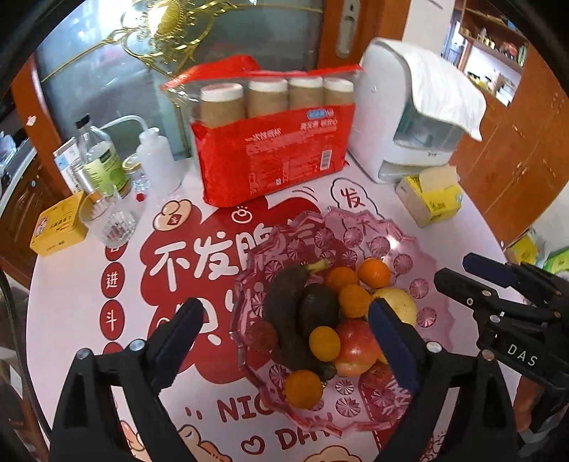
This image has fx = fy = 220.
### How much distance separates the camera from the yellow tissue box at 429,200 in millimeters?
338

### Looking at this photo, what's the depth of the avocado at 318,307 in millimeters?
223

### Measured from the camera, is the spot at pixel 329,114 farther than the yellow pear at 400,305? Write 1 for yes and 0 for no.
1

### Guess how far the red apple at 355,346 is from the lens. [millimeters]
197

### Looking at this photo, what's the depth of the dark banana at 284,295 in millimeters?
219

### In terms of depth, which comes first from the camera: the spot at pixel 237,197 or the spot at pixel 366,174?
spot at pixel 237,197

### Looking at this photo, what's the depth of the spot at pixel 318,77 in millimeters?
262

